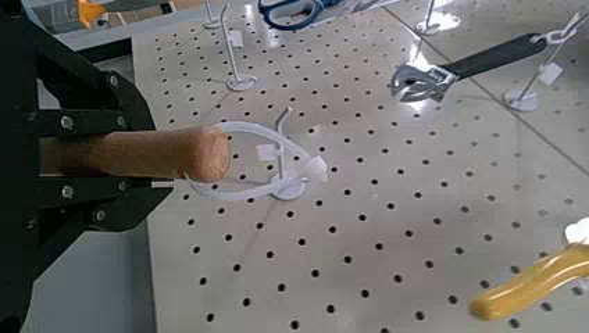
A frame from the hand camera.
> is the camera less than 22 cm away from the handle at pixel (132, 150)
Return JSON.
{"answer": true}
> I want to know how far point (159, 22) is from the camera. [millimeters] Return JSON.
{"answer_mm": 550}
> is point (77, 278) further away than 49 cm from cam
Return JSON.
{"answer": false}
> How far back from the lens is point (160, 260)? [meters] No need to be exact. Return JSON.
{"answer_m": 0.26}
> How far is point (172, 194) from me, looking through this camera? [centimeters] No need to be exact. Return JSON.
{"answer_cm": 30}
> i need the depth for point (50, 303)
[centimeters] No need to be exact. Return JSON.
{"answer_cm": 27}
